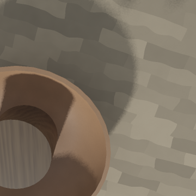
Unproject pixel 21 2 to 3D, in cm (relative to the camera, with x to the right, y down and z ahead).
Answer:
(-5.5, -6.9, 18.6)

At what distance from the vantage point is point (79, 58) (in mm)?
197

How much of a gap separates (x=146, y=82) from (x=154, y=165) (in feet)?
0.235

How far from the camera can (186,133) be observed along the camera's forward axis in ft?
0.704

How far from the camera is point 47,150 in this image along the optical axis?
0.561 feet

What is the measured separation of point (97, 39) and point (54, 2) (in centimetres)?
4.0

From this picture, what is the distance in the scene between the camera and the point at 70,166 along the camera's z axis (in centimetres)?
21.0

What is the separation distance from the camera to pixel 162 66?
20.1 cm

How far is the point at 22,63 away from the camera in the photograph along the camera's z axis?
0.196 metres

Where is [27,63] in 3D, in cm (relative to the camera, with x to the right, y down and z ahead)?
(-5.3, -2.6, 19.6)

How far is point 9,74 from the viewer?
177 mm

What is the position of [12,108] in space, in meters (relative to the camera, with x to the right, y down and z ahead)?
(-0.065, 0.008, 0.197)

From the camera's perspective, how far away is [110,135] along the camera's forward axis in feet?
0.697

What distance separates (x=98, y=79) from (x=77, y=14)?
5.0cm

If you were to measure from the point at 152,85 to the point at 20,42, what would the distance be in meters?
0.106

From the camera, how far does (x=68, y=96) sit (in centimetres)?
19.0
